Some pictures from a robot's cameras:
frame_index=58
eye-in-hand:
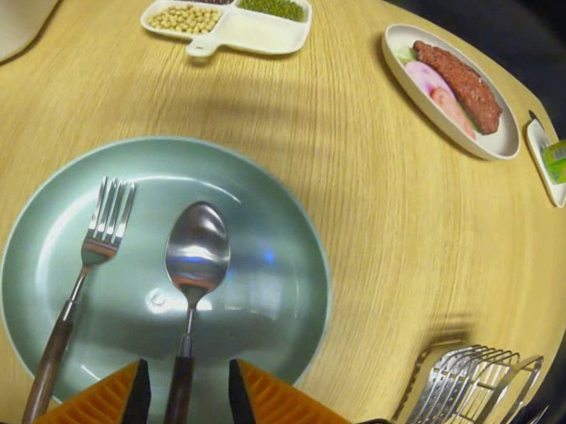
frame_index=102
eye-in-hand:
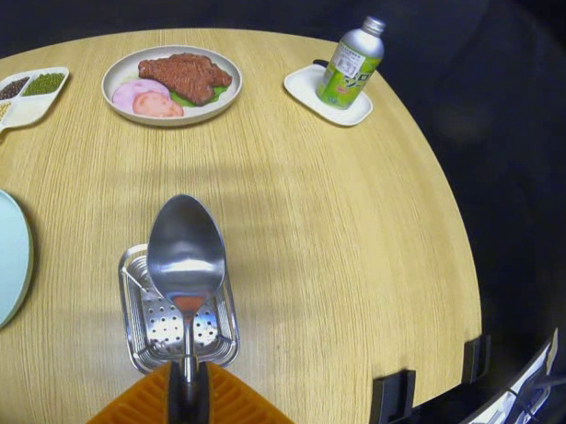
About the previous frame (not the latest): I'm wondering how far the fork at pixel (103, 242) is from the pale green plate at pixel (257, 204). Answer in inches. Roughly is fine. 4
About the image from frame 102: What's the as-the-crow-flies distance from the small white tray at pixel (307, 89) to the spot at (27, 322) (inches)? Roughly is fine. 21
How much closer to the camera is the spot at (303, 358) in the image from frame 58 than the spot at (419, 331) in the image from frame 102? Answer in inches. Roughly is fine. 7
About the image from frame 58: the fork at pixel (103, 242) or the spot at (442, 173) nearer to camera fork at pixel (103, 242)
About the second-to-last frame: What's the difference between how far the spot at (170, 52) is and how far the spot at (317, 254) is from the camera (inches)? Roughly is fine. 2
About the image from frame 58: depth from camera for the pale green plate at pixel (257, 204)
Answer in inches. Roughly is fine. 8
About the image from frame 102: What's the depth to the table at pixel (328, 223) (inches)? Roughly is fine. 14
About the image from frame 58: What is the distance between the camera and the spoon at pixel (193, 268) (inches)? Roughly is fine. 7
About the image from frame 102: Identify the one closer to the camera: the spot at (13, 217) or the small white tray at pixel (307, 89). spot at (13, 217)
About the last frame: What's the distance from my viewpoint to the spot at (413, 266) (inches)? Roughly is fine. 15
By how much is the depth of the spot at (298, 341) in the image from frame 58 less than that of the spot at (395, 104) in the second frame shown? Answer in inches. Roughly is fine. 13
